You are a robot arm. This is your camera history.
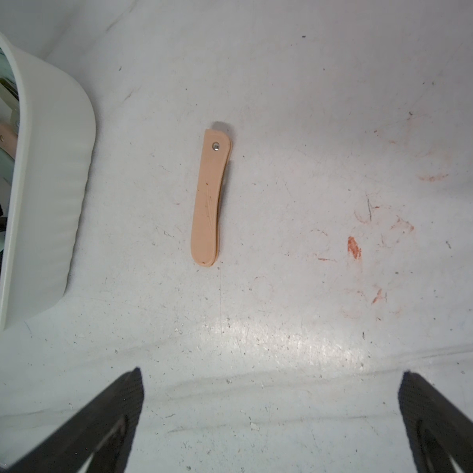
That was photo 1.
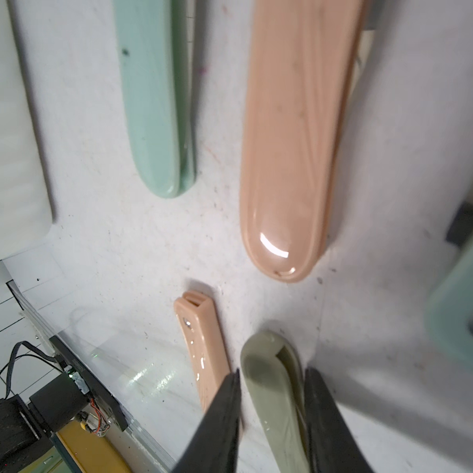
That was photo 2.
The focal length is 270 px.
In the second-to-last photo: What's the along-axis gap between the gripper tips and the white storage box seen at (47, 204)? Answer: 0.135 meters.
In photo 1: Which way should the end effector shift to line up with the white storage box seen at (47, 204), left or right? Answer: Left.
